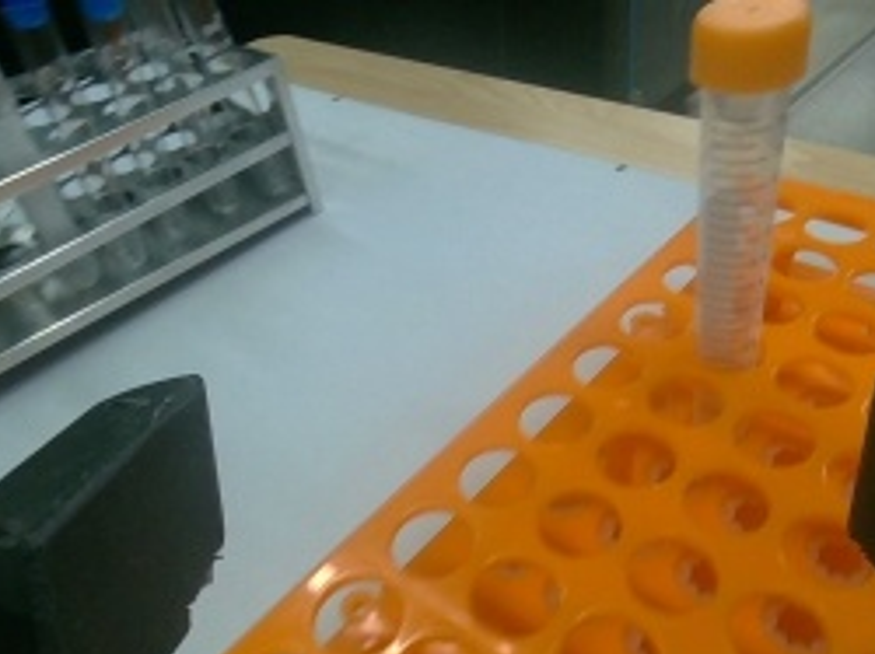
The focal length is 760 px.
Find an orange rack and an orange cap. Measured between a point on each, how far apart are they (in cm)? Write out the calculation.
Orange rack: pixel (593, 652), depth ≈ 14.3 cm
Orange cap: pixel (726, 50), depth ≈ 13.6 cm
Gap in the image plane ≈ 11.3 cm
Depth gap = 14.3 − 13.6 = 0.7 cm
Total distance = √(gap in the image plane² + depth gap²) = √(11.3² + 0.7²) = 11.3 cm
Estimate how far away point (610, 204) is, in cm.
34.3
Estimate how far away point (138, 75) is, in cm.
29.8
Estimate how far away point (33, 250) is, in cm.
28.3
